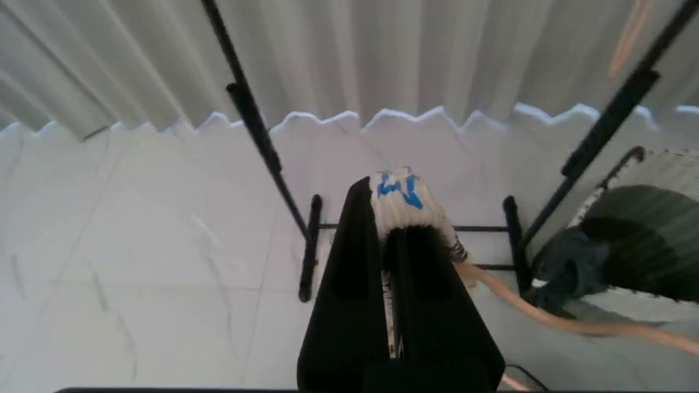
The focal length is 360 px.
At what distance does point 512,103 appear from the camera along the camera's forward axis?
4.516 feet

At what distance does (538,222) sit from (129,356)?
1.330 metres

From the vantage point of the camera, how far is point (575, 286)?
68.1cm

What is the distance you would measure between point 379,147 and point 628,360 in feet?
3.508

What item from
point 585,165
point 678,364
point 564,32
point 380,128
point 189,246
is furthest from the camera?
point 380,128

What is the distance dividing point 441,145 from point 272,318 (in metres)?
0.935

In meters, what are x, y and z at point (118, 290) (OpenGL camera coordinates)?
(-0.826, -0.326, -1.257)

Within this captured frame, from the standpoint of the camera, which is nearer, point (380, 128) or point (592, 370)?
point (592, 370)

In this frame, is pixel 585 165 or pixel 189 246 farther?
pixel 189 246

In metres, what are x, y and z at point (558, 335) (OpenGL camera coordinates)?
(0.631, -0.408, -1.058)

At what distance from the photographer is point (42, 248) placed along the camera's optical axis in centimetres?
137.5

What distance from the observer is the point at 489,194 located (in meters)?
1.329

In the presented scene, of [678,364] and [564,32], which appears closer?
[678,364]

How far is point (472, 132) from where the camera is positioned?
4.869 feet

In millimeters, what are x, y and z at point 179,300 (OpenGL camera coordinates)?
(-585, -349, -1220)

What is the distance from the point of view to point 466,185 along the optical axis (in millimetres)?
1359

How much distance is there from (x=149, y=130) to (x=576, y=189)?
72.27 inches

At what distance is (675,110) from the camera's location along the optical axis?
56.15 inches

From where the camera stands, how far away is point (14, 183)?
155.9cm

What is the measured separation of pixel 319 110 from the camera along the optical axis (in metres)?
1.544

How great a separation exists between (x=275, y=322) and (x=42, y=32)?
1.331m

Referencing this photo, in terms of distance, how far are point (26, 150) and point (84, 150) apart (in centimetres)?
30.1

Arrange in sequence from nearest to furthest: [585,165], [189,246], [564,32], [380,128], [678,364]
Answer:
1. [585,165]
2. [678,364]
3. [564,32]
4. [189,246]
5. [380,128]
